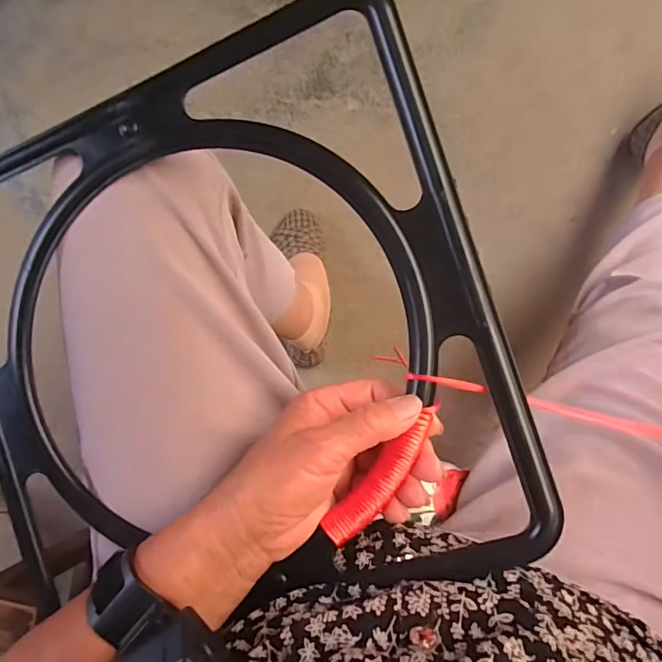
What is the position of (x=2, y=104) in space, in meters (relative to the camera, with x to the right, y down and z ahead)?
(-0.628, -0.426, 0.949)

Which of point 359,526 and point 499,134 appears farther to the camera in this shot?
point 499,134

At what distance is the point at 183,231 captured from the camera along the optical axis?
0.321m

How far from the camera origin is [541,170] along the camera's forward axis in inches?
34.77

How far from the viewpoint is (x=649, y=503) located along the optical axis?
1.185 feet

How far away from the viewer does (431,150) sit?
0.924 feet

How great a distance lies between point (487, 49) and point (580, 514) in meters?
0.832

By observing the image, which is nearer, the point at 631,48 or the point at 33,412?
the point at 33,412

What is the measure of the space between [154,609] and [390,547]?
13.3 cm

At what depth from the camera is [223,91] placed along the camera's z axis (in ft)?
3.050

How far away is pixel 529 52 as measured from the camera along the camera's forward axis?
0.915 meters

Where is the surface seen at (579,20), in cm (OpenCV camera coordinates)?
(41.5, -51.8, 92.4)

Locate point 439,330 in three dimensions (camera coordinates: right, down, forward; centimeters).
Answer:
(5.8, 0.1, 27.9)

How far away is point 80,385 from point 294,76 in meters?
0.764

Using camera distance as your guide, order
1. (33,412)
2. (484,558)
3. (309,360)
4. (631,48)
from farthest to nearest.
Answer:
(631,48) > (309,360) > (33,412) > (484,558)

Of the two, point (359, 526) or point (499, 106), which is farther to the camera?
point (499, 106)

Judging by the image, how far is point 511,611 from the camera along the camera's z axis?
0.242 meters

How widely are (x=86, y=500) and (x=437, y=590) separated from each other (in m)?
0.229

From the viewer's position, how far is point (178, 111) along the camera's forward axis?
0.304m

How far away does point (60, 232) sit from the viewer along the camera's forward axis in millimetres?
316

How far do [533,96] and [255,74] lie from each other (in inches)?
18.88

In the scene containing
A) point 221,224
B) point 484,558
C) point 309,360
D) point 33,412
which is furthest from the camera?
point 309,360

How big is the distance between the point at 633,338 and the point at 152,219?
1.470 ft
